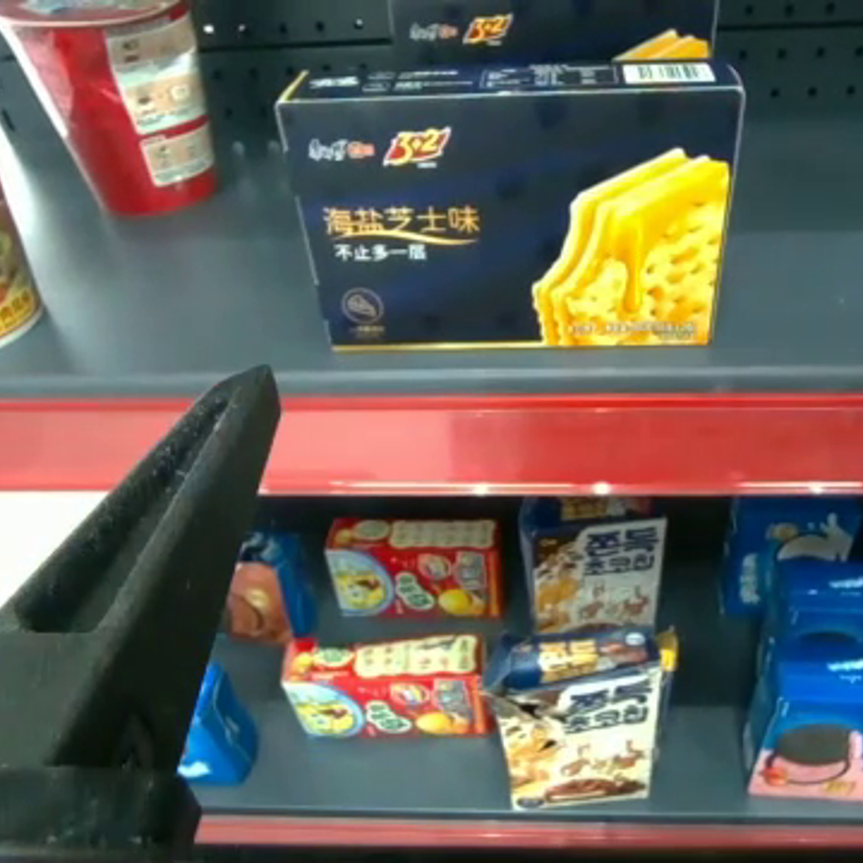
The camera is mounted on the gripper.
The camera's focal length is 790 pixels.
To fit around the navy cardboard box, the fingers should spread 105 millimetres.
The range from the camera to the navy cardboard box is 293 millimetres.
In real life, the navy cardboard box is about 161 millimetres long.
